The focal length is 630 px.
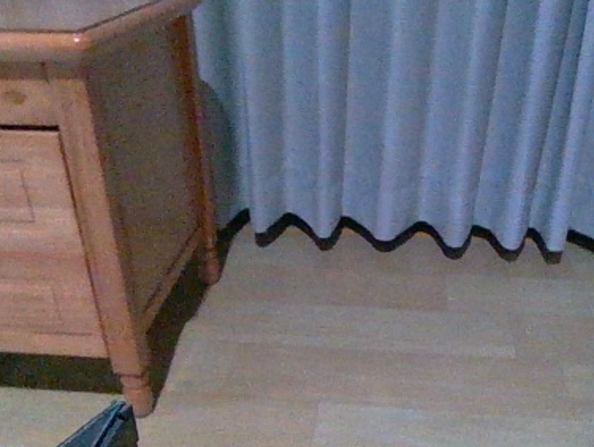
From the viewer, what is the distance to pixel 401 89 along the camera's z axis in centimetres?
107.8

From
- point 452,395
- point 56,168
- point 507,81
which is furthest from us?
point 507,81

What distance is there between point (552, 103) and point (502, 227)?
0.801 ft

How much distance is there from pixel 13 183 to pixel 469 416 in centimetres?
64.5

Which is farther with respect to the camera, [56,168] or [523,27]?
[523,27]

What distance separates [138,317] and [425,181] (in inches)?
24.31

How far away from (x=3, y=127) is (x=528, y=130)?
0.814 meters

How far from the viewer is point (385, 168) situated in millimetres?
1151

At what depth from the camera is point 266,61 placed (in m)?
1.087

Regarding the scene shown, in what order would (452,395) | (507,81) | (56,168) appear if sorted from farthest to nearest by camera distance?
1. (507,81)
2. (452,395)
3. (56,168)

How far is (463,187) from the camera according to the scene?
1.149 m

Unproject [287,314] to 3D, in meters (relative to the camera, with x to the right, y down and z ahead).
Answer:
(-0.015, 0.156, 1.070)

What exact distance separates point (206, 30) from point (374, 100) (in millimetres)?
304

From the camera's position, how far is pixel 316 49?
3.568ft

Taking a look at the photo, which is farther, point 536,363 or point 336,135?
point 336,135

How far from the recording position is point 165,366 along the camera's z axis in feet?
3.138

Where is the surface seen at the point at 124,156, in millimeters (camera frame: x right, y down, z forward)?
(-198, -76, 751)

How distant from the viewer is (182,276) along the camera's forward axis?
3.891 feet

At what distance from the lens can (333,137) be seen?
1146 millimetres

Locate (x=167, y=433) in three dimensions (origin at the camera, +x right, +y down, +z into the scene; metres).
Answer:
(-0.173, 0.280, 0.829)

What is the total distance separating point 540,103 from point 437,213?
0.268 meters

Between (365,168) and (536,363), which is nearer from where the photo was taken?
(536,363)

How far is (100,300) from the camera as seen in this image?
0.762 metres
